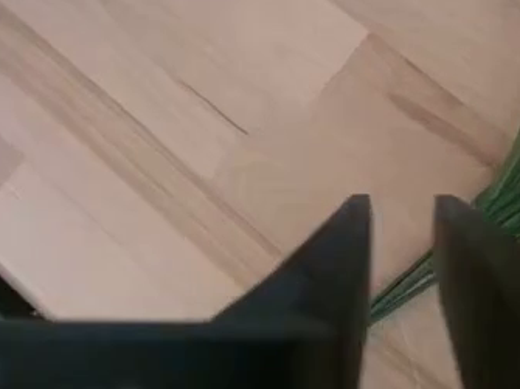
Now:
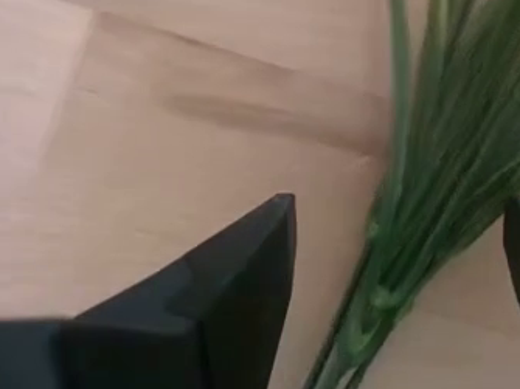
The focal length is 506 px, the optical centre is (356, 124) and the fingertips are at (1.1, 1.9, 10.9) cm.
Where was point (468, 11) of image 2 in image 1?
out of view
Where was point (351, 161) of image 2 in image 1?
[475, 167]
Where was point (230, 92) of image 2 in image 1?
[424, 103]
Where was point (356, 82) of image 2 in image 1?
[497, 123]
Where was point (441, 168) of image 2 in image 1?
out of view
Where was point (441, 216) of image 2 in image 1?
[511, 218]
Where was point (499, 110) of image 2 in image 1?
out of view
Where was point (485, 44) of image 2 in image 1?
out of view
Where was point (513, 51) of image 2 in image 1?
out of view
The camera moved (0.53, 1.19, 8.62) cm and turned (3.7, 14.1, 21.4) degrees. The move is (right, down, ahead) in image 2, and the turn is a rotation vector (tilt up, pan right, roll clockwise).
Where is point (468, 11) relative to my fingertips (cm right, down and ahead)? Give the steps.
Same point in image 1: out of view, so can't triangulate
Estimated depth ≈ 12.5 cm
Right of the camera = (x − centre x) × depth / focal length = (468 − 356) × 12.5 / 506 = 2.8 cm
Down from the camera = (y − centre y) × depth / focal length = (11 − 124) × 12.5 / 506 = -2.8 cm
From the fingertips = (right, down, depth) − fingertips = (2.8, -2.8, 12.5) − (1.1, 1.9, 10.9) = (1.7, -4.7, 1.6) cm
Between the fingers? no
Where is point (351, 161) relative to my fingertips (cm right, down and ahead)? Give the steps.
Same point in image 1: (475, 167)
Lens distortion: small, but there's too little parallax to triangulate reliably
Estimated depth ≈ 12.2 cm
Right of the camera = (x − centre x) × depth / focal length = (351 − 356) × 12.2 / 506 = -0.1 cm
Down from the camera = (y − centre y) × depth / focal length = (161 − 124) × 12.2 / 506 = 0.9 cm
From the fingertips = (right, down, depth) − fingertips = (-0.1, 0.9, 12.2) − (1.1, 1.9, 10.9) = (-1.2, -1.0, 1.3) cm
Between the fingers? no
